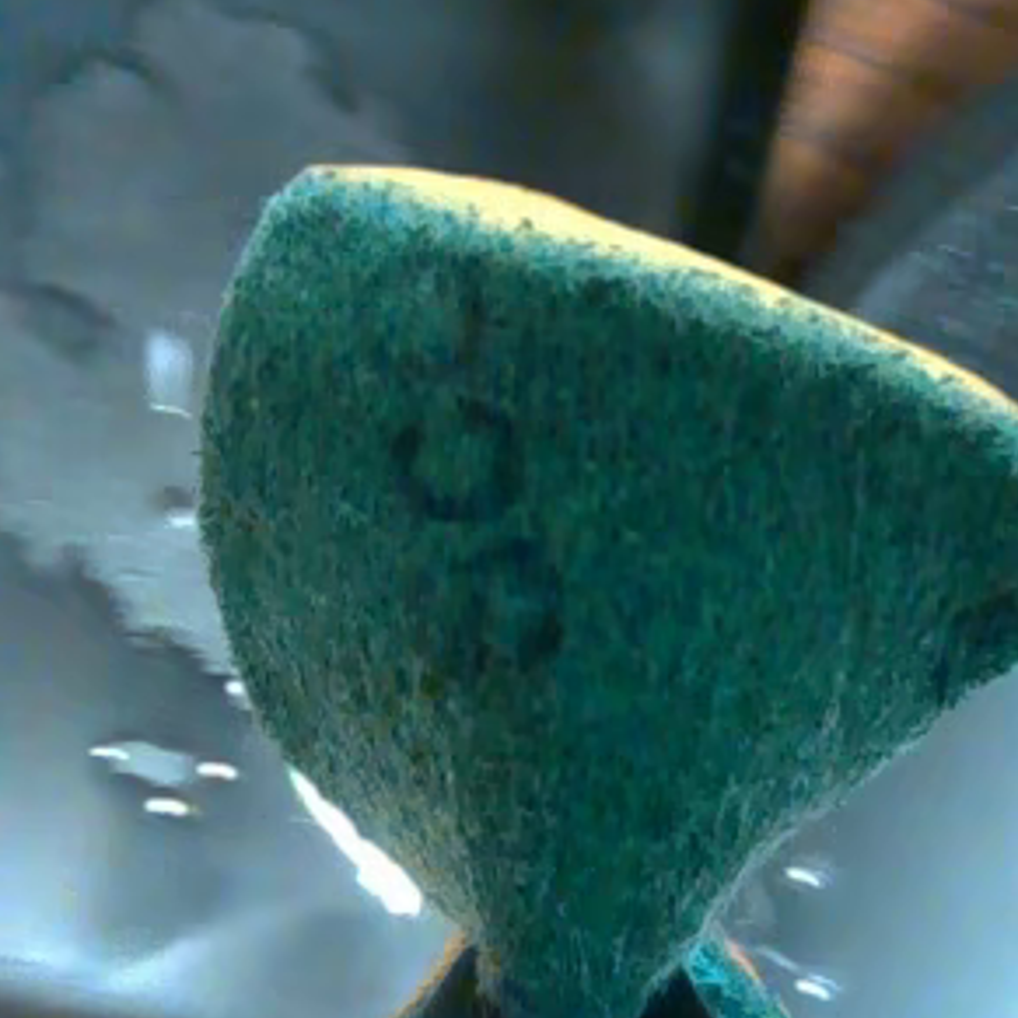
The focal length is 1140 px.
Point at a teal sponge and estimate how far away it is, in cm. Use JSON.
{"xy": [638, 533], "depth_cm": 6.9}
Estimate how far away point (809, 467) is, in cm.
6.9
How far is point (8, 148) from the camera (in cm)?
20.9
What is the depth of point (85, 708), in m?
0.23
